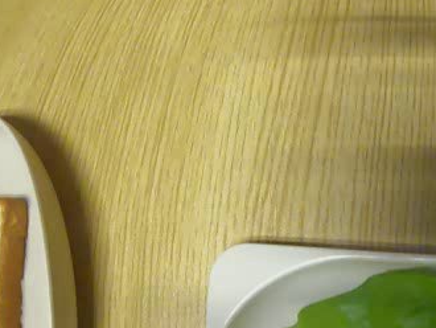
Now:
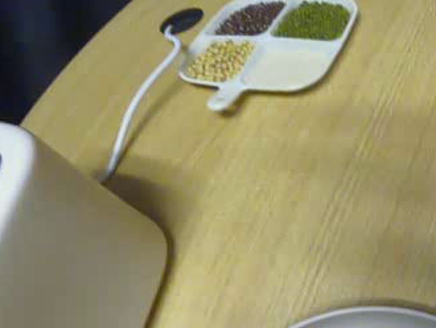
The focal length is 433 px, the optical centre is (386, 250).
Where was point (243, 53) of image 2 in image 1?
out of view
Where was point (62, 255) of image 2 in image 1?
out of view
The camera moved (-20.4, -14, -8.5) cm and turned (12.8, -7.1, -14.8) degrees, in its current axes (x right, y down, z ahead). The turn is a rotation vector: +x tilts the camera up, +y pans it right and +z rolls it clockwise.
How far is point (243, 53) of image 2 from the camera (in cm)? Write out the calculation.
In image 1: out of view, so can't triangulate
Depth ~ 36.4 cm
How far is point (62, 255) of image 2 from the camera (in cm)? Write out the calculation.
In image 1: out of view, so can't triangulate
Depth ~ 18.1 cm
